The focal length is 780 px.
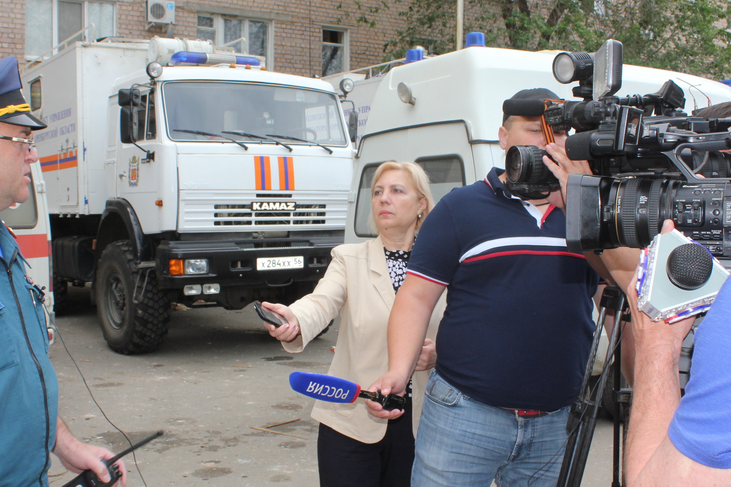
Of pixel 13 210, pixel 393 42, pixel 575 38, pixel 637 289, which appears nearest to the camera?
pixel 637 289

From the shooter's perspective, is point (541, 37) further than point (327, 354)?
Yes

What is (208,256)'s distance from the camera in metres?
7.31

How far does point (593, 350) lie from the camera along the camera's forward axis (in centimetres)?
209

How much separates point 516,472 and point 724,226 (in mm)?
1258

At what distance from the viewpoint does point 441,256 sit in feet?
8.16

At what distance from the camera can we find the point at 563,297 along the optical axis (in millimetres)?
2440

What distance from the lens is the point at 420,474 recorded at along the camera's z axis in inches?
95.4

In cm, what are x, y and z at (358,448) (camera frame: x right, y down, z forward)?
(-2, 72, 270)

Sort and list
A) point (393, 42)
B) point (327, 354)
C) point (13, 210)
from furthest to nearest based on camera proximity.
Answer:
point (393, 42), point (327, 354), point (13, 210)

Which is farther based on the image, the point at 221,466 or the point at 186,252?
the point at 186,252

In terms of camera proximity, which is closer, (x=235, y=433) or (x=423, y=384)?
(x=423, y=384)

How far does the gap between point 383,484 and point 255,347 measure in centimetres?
582

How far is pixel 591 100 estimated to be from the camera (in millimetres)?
1963

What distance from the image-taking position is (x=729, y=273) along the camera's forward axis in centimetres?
133

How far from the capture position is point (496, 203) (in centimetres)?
248

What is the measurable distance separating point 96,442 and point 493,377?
12.2ft

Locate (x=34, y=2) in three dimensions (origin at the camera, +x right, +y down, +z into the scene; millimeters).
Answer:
(-5895, -4296, 13862)

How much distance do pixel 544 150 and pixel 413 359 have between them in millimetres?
817

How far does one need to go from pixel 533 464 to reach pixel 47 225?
562cm

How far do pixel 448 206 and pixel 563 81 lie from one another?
0.60 m

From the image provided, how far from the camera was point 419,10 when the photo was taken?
629 inches

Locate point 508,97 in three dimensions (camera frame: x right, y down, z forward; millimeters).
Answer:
(965, -987, 5335)
